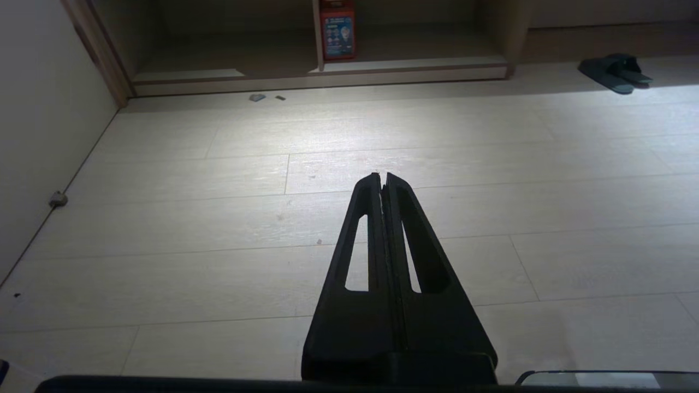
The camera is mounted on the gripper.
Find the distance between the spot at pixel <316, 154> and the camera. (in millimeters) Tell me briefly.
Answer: The spot at pixel <316, 154> appears at a camera distance of 1194 mm.
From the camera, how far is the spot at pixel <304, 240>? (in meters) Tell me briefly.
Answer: Along the camera's viewing axis, the spot at pixel <304, 240> is 0.938 m out.
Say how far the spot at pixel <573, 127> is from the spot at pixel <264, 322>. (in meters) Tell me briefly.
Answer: From the spot at pixel <573, 127> to the spot at pixel <264, 322> it is 1.219 m.
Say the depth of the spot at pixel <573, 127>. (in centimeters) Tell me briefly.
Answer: Along the camera's viewing axis, the spot at pixel <573, 127> is 126.9 cm out.
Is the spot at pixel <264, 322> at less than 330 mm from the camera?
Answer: No.
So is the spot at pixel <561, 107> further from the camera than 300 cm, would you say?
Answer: No.
